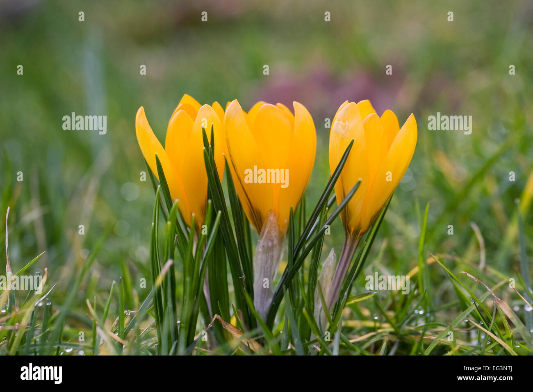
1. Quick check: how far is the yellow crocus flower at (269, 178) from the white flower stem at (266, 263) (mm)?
I'd say 27 mm.
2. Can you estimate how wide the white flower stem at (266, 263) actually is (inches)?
roughly 0.3 in
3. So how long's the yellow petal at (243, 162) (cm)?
That's around 3.7 cm.
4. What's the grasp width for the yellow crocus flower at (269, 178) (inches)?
Maybe 0.9 in.
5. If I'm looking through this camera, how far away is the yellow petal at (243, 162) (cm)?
Its depth is about 17.6 cm.
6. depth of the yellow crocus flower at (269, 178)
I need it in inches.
The depth is 7.0 in.
